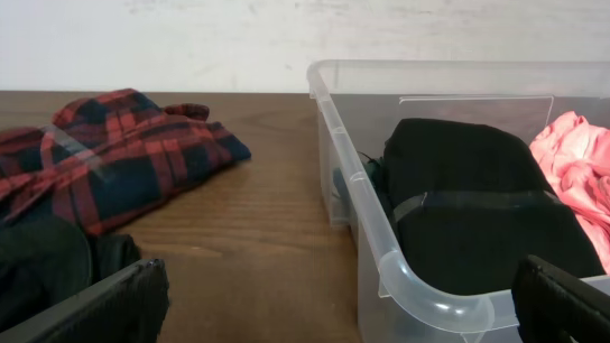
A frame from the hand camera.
Would a gripper starting at the right edge of the image have more or less risk of hitting the pink garment at 608,169 than one at the left edge? Answer: More.
From the viewpoint of someone looking out from the camera, is the black garment at 37,260 on their right or left? Answer: Left.
